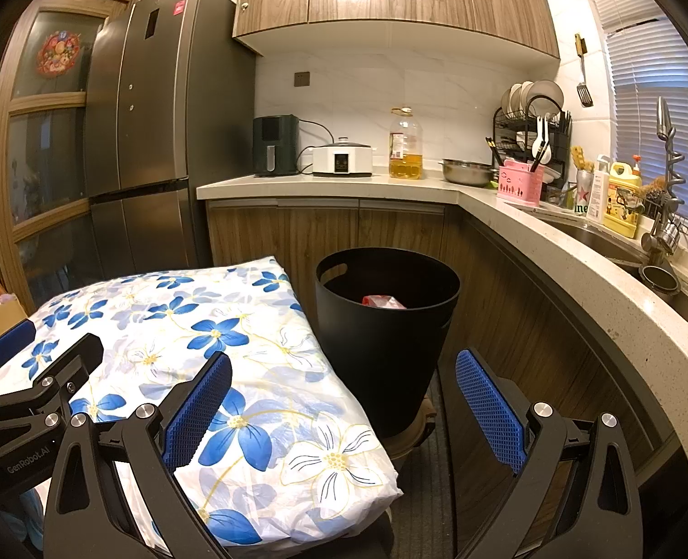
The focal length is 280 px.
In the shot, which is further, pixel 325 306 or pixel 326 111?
pixel 326 111

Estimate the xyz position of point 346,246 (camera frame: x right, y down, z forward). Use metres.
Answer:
(0.010, -0.116, 0.980)

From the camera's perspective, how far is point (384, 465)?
205 mm

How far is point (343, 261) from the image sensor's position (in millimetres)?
501

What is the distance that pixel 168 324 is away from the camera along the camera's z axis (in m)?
0.37

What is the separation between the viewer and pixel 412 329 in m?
0.33

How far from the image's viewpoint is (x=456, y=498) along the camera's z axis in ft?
1.74

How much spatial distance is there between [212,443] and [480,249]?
2.400 ft

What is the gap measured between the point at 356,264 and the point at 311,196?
500 mm

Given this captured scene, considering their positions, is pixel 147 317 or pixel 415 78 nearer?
pixel 147 317

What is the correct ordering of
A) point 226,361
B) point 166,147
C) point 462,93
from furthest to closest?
1. point 462,93
2. point 166,147
3. point 226,361

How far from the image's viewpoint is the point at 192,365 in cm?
30.6

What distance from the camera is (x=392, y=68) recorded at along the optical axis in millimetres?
1118

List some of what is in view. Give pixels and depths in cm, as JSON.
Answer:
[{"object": "black trash bin", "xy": [387, 337], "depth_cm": 33.5}]

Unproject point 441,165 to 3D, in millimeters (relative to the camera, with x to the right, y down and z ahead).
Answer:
(510, -593, 1298)

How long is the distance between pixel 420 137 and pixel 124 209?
134.2cm

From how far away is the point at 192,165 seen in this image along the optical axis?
88.9 cm

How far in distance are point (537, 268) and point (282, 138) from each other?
1169 mm
